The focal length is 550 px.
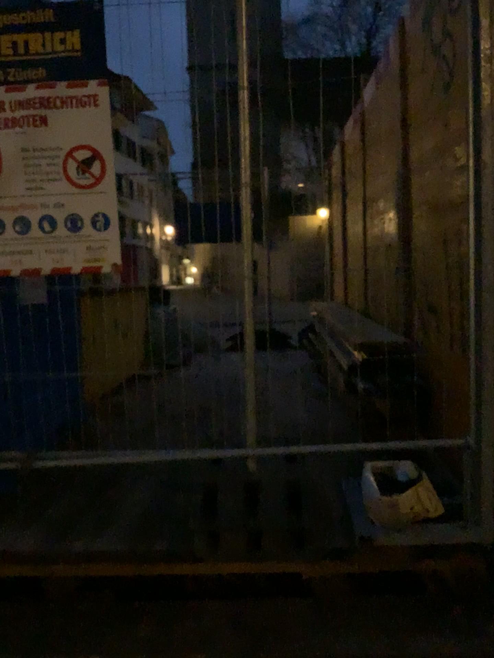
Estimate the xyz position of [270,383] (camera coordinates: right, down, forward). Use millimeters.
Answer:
(183, 463, 4160)

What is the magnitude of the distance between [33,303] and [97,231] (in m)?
0.52

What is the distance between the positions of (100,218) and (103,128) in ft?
0.95

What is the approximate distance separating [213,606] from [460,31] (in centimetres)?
216

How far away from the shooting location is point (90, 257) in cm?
186

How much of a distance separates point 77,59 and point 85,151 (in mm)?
289

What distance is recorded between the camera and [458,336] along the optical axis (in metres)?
1.77

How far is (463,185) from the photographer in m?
1.93

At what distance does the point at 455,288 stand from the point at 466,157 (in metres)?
0.46

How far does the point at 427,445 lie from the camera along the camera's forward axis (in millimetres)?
1827

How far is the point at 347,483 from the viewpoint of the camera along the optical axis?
2.14 m

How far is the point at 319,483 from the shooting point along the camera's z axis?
2.31 m

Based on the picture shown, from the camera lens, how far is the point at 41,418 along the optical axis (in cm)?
235

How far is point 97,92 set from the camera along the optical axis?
1780 millimetres

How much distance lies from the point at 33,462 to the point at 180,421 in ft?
4.99

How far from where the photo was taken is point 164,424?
3338mm

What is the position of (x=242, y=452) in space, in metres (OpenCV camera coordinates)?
(-0.01, 0.45, 1.90)

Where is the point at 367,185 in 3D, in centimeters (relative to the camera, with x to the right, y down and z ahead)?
(92, -103, 413)
